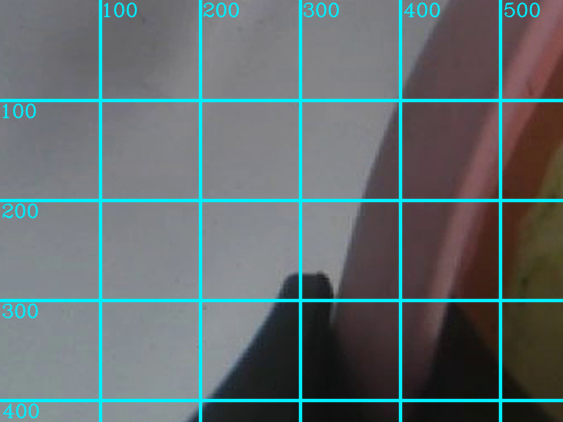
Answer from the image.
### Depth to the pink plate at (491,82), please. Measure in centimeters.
8.3 centimetres

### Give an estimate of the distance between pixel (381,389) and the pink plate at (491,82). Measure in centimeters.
3.5 centimetres

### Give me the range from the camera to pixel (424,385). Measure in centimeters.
8.8 centimetres

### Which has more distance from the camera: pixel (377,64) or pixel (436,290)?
pixel (377,64)

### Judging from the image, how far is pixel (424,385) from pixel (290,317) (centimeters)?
2.0 centimetres

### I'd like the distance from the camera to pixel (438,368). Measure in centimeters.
9.0 centimetres

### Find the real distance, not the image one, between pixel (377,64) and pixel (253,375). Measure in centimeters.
22.0 centimetres

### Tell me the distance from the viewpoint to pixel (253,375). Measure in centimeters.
9.0 centimetres

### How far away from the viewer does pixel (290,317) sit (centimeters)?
10.2 centimetres

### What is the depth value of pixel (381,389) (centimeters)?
9.1 centimetres

